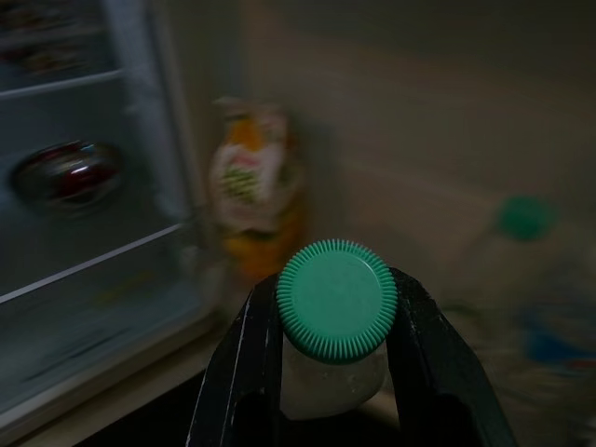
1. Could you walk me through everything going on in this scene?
A dark gripper is closed around something with a ribbed cap, which is in focus at the center. Behind it, blurred and dimly lit, is what looks like an open fridge with shelves and a shiny metal bowl on the left. A bag stands against the wall in the middle, and a clear bottle is on the right.
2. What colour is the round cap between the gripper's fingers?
Teal green
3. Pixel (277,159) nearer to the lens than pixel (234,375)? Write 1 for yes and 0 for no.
0
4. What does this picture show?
A gripper holds a capped object in front of what looks like an open fridge, with a bag and a bottle blurred in the background.
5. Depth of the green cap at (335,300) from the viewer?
3.4 inches.
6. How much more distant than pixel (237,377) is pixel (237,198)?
10.6 inches.
